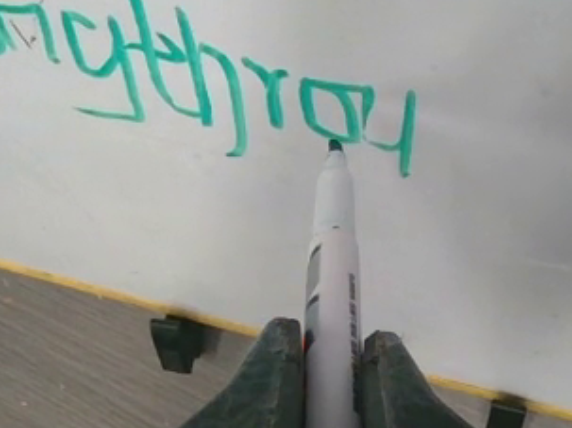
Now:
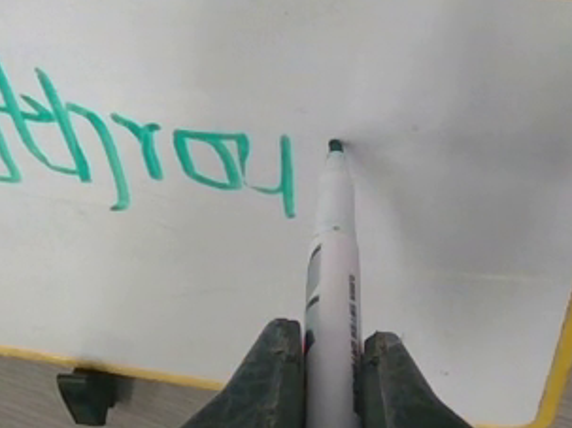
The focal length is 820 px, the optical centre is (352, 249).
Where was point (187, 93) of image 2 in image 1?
[321, 41]
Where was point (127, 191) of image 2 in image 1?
[245, 137]
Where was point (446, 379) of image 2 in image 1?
[537, 359]
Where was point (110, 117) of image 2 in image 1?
[240, 61]
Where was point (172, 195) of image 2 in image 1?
[290, 145]
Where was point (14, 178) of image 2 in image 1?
[137, 117]
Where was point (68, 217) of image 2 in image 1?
[184, 161]
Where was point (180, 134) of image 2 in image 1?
[307, 83]
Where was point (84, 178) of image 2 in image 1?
[205, 121]
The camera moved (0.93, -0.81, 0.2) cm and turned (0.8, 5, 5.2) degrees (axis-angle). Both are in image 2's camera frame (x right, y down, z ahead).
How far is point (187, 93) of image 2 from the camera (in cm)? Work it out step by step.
Match in image 1: (321, 41)
Lens distortion: small
Without the rotation = (321, 41) rotated by (-0.8, -5, -5.2) degrees = (231, 58)
Shift in x = 231 - 187 = 44 px
Pixels from centre = 231 - 352 = -121 px
Depth = (focal length * move right - pixels from centre * move ahead) / shift = (820 * 0.93 - (-121) * 0.2) / 44 = (762.6 - (-24.2)) / 44 = 786.8 / 44 = 17.9 cm
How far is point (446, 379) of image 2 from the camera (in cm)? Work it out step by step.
Match in image 1: (537, 359)
Lens distortion: small
Without the rotation = (537, 359) rotated by (-0.8, -5, -5.2) degrees = (473, 355)
Shift in x = 473 - 446 = 27 px
Pixels from centre = 473 - 352 = 121 px
Depth = (focal length * move right - pixels from centre * move ahead) / shift = (820 * 0.93 - 121 * 0.2) / 27 = (762.6 - 24.2) / 27 = 738.4 / 27 = 27.3 cm
